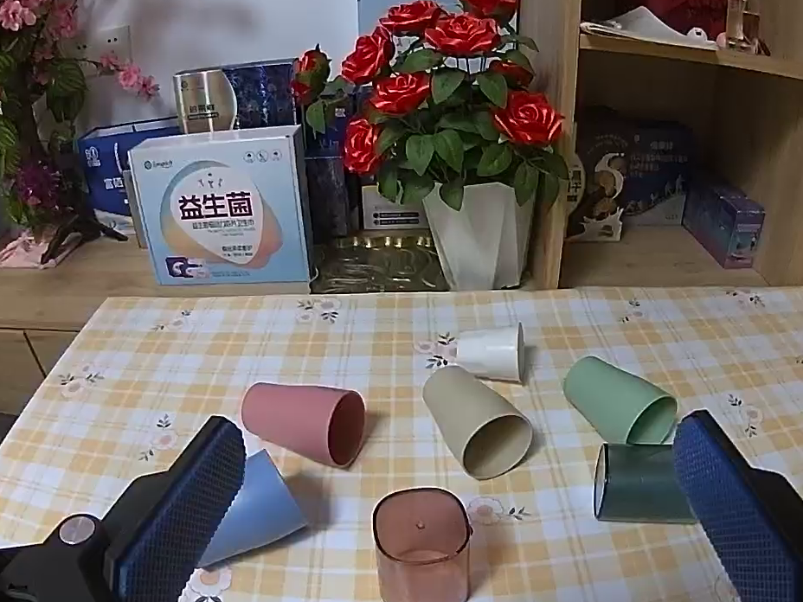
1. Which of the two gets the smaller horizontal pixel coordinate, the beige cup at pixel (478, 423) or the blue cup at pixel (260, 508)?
the blue cup
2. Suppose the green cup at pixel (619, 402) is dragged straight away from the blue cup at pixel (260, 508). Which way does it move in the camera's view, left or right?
right
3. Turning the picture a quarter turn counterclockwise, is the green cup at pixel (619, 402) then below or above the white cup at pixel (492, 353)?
above
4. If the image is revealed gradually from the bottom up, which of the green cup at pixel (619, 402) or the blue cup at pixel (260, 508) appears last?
the green cup
